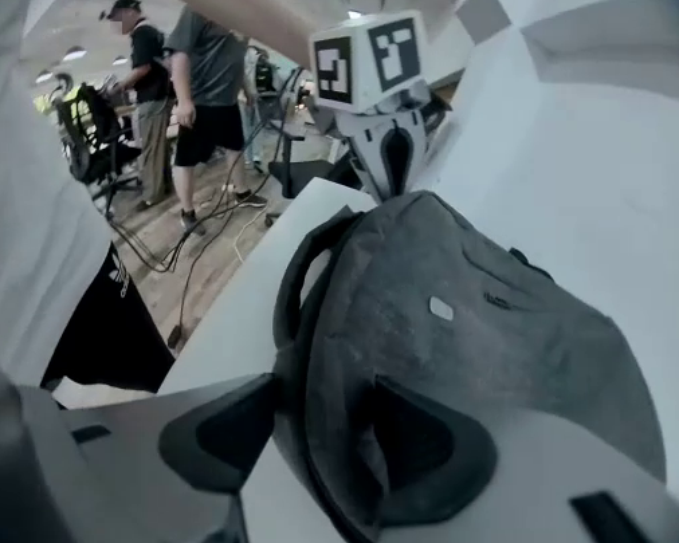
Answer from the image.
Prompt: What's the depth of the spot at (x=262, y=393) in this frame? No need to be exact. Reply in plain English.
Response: Roughly 3 inches.

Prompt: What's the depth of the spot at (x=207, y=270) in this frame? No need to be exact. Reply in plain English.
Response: Roughly 38 inches.

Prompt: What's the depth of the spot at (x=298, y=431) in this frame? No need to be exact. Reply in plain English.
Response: Roughly 3 inches.

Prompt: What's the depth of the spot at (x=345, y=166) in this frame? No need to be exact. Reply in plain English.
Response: Roughly 34 inches.

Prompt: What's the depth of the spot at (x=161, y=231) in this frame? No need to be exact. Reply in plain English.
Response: Roughly 40 inches.

